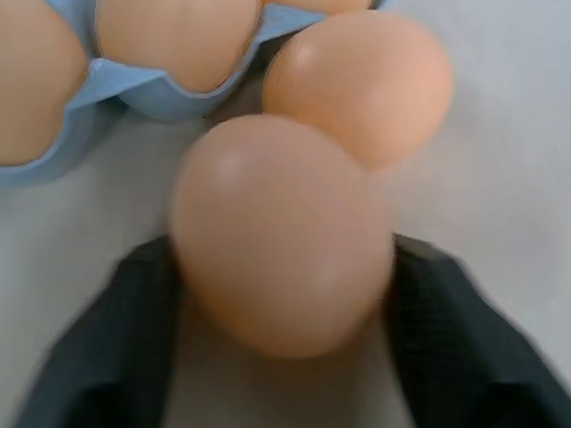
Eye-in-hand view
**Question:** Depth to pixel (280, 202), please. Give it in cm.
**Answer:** Approximately 7.3 centimetres.

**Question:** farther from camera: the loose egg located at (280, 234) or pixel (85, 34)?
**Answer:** Pixel (85, 34) is further.

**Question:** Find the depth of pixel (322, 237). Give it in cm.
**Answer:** 7.2 centimetres.

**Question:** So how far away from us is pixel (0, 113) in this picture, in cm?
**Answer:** That's 8.4 centimetres.

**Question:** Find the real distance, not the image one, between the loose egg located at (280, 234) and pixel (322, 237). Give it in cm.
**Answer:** About 0.7 centimetres, straight-line.

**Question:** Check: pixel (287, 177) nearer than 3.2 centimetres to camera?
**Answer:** No

